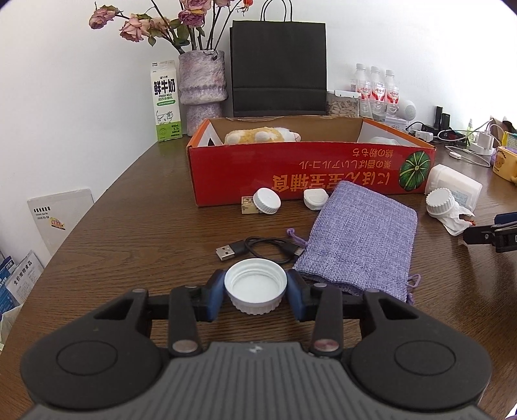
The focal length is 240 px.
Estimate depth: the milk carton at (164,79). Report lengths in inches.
21.4 inches.
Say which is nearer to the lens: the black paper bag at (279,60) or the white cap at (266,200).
The nearer one is the white cap.
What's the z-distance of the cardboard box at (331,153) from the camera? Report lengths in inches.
The camera is 9.9 inches from the cardboard box at (331,153).
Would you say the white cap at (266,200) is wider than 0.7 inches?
yes
